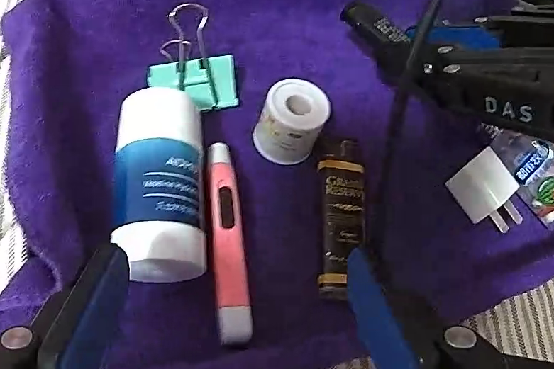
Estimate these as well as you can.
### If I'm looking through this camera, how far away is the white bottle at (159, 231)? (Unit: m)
The depth is 0.148 m.

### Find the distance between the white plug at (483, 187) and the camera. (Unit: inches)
Somewhere near 7.6 in.

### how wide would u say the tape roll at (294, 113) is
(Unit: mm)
I'd say 27 mm.

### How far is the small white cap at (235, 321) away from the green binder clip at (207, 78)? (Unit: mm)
Straight line: 115 mm.

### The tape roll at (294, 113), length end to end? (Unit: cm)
close to 4.2 cm

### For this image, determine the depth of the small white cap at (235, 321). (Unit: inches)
6.0 in from the camera.

